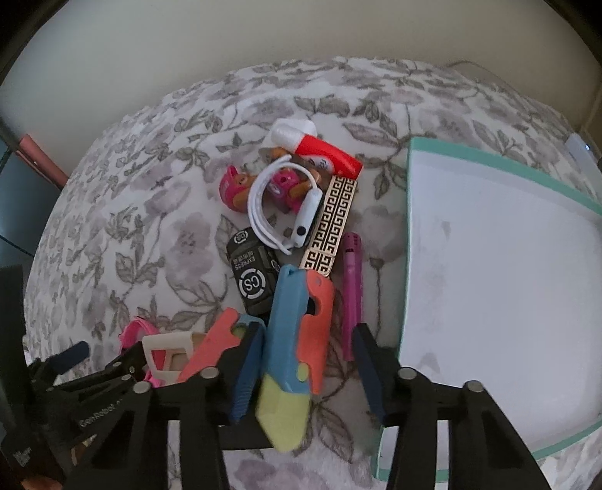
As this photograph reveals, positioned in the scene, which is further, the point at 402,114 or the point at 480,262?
the point at 402,114

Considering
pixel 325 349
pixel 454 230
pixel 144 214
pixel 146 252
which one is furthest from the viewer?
pixel 144 214

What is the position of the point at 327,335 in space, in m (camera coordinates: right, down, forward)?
(0.016, 0.053, 0.132)

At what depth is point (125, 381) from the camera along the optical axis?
9.6 centimetres

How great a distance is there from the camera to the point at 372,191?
18.4 cm

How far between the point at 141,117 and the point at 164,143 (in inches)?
10.03

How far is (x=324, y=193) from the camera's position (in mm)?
176

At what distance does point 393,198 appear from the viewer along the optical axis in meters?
0.177

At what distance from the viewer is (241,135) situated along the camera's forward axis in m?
0.249

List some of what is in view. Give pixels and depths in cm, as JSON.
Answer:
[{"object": "flowery blanket", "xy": [147, 209], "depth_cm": 23.6}, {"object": "white box", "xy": [495, 263], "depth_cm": 13.3}]

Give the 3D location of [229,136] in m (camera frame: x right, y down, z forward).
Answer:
(-0.083, -0.129, 0.252)

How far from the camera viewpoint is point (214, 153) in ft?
0.808

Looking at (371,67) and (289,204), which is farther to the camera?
(371,67)

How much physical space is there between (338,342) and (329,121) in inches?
8.52

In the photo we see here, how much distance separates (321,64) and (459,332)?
1.332 feet

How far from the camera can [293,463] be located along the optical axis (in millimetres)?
108

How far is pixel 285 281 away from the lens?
12.9 cm

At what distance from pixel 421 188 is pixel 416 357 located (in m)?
0.129
